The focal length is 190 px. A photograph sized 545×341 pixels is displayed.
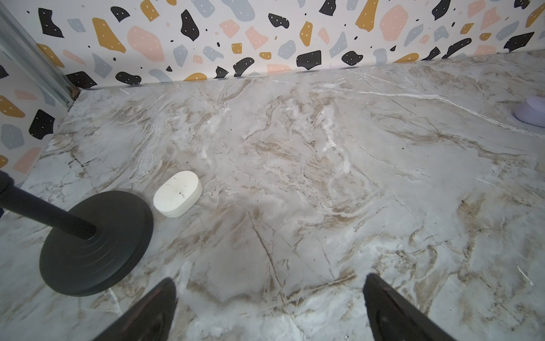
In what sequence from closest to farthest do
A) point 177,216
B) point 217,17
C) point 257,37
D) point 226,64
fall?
point 177,216 → point 217,17 → point 257,37 → point 226,64

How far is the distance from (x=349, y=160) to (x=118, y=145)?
373mm

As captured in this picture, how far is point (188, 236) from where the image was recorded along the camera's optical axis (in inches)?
9.19

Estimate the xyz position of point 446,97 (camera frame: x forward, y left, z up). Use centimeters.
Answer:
(35.8, -33.3, 14.5)

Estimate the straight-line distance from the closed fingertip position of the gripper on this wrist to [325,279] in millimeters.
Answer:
137

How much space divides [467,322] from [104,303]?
367 mm

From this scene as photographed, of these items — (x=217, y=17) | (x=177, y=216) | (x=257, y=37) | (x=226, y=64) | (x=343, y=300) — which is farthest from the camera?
(x=226, y=64)

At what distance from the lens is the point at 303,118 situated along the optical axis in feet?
1.106

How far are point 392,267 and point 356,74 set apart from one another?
1.170 feet

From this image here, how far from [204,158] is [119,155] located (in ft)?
0.455

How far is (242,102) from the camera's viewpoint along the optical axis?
14.28 inches

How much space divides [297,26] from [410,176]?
1.098 ft

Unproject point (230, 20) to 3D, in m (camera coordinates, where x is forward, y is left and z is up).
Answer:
(0.360, 0.073, 0.281)

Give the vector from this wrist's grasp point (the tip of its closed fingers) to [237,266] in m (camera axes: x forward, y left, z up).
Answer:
(0.121, 0.035, -0.040)

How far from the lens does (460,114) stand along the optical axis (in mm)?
334

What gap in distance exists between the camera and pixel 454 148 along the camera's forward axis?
29.5 centimetres

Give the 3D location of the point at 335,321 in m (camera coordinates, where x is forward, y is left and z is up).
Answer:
(0.187, -0.065, -0.130)

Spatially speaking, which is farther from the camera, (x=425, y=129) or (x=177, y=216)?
(x=425, y=129)

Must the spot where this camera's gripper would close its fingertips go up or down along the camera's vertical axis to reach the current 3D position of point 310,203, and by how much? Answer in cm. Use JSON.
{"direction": "up", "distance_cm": 2.2}

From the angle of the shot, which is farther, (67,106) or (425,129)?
(67,106)

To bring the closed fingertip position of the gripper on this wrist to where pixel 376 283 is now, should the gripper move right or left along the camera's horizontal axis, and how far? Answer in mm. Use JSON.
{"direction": "right", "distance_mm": 48}

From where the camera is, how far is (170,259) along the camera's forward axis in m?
0.220

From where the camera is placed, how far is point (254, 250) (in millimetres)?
223

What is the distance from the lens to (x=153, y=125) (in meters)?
0.336

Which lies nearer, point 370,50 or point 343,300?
point 343,300

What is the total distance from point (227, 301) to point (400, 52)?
58.0 centimetres

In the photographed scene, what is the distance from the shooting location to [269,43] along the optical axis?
0.399 metres
